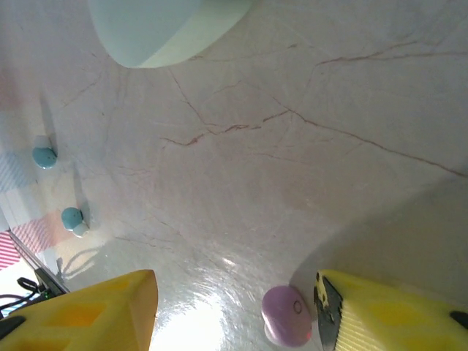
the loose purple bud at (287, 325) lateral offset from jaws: right: 0.7 in
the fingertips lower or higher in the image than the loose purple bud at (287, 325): higher
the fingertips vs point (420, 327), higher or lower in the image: higher
